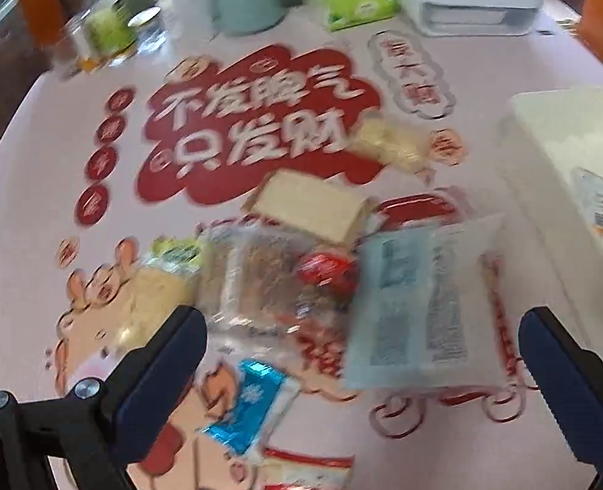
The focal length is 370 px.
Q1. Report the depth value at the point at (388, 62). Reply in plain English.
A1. 46.5 cm.

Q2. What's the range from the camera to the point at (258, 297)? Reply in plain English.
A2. About 28.1 cm.

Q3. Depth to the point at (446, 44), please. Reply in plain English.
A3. 48.2 cm, roughly.

